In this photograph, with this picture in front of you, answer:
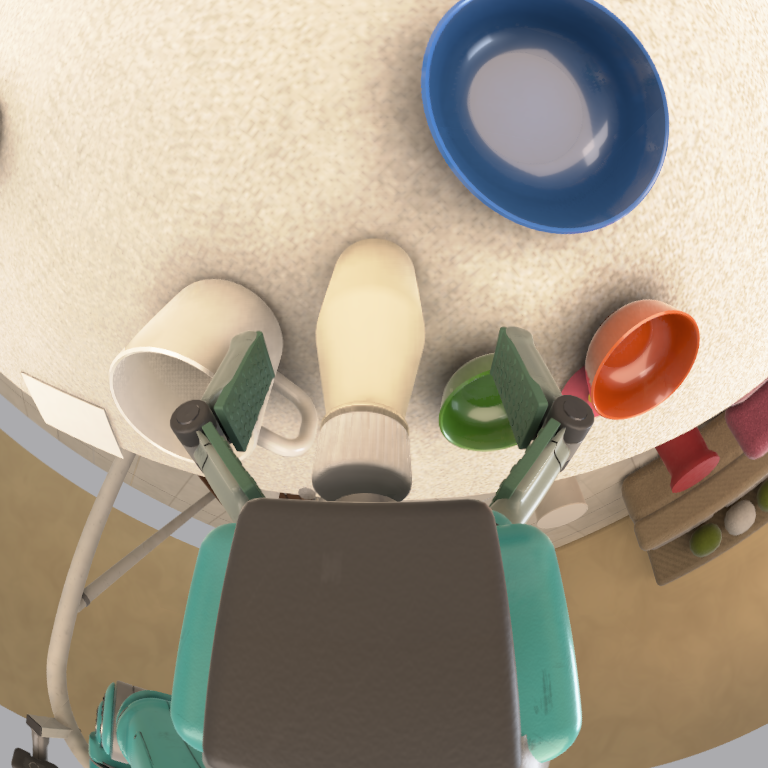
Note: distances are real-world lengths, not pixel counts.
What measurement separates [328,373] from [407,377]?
2.5cm

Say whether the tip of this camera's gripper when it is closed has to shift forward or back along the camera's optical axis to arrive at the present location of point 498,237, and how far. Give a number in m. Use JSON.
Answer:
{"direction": "forward", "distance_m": 0.024}

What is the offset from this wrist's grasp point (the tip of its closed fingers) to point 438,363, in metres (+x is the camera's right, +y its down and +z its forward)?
(0.038, 0.000, 0.085)

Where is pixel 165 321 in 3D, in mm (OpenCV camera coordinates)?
(-105, -30, 133)

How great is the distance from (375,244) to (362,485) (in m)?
0.12

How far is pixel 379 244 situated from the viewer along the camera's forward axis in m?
0.15

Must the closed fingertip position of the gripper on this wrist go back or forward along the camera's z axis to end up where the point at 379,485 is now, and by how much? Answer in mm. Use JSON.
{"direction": "back", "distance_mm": 56}

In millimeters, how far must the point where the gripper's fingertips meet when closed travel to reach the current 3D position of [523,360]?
57

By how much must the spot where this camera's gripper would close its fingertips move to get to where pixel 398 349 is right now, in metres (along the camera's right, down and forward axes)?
(0.006, 0.003, -0.032)

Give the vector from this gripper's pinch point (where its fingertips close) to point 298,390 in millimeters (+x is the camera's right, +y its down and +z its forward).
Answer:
(-54, 18, 75)

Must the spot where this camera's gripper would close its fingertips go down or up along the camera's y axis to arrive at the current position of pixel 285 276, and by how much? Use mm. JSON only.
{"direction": "up", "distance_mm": 47}

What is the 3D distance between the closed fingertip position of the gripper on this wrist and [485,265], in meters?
0.09

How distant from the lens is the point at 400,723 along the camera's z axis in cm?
1.8

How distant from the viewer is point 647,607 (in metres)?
1.81

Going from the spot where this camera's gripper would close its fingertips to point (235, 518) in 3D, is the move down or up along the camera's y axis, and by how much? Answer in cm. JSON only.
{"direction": "down", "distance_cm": 5.0}

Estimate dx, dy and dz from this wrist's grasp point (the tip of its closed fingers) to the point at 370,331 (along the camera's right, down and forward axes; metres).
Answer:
(-0.003, -0.002, -0.032)

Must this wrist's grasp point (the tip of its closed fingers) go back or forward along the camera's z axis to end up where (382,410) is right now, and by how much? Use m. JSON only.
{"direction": "back", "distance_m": 0.049}

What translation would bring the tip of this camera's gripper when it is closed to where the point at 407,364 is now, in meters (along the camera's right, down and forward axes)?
(0.009, 0.008, -0.031)

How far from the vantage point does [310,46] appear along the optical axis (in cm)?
9.1
